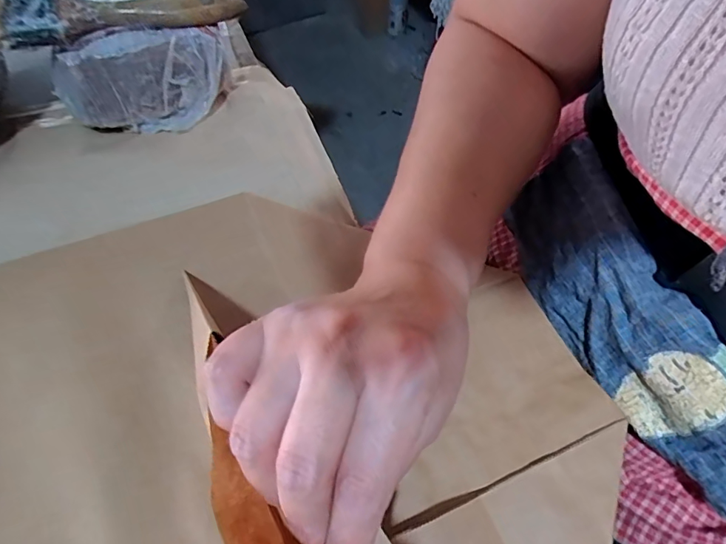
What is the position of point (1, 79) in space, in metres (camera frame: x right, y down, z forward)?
(-0.281, -0.149, 0.358)

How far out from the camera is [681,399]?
233mm

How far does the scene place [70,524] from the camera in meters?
0.21

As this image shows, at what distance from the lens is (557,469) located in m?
0.21

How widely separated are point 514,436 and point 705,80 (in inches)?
6.75

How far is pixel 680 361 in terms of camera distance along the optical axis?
9.04 inches

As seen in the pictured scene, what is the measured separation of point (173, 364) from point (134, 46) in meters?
0.23

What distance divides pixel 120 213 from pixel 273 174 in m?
0.11

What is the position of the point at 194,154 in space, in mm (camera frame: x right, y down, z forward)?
(-124, -86, 339)

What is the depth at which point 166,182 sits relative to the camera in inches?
12.79

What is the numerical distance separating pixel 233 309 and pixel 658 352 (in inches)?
9.00

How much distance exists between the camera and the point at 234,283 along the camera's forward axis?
0.28 meters

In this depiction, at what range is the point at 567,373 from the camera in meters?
0.25

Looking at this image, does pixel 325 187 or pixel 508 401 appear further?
pixel 325 187

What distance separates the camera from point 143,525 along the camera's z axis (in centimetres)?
21.1

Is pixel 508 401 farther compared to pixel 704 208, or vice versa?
pixel 508 401

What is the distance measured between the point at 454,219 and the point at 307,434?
127mm

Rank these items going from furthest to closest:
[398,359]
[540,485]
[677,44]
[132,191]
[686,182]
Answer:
1. [132,191]
2. [540,485]
3. [686,182]
4. [677,44]
5. [398,359]

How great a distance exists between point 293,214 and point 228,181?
5.9 cm

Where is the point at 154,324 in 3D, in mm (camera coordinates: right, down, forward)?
(-124, 31, 274)

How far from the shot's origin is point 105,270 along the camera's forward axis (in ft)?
0.94

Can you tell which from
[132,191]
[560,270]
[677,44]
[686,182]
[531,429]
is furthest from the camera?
[132,191]
